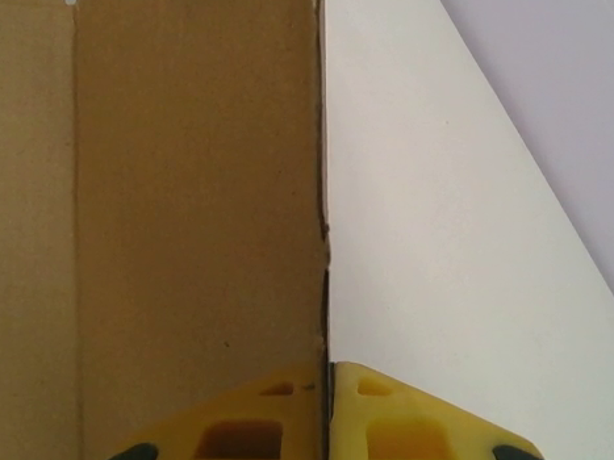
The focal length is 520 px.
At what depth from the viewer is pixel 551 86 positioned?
45.1 centimetres

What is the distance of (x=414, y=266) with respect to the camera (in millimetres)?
330

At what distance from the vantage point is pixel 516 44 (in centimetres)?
45.7

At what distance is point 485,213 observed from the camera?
1.325 ft

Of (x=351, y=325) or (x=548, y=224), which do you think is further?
(x=548, y=224)

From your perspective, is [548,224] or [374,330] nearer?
[374,330]

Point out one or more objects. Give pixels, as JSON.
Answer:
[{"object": "raised cardboard panel", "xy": [166, 214]}]

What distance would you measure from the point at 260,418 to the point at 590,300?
1.554ft

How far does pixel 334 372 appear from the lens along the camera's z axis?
0.086 m

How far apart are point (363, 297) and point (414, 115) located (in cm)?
16.6

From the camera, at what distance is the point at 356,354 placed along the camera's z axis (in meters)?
0.278

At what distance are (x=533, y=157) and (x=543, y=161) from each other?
0.010 m

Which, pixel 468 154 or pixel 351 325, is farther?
pixel 468 154

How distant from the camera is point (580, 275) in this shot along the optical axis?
0.467m

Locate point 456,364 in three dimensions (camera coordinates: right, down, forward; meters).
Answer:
(0.094, 0.084, 0.322)

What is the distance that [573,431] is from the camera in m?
0.375

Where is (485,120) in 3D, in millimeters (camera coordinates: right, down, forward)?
(163, -100, 458)

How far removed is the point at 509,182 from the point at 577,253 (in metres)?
0.107
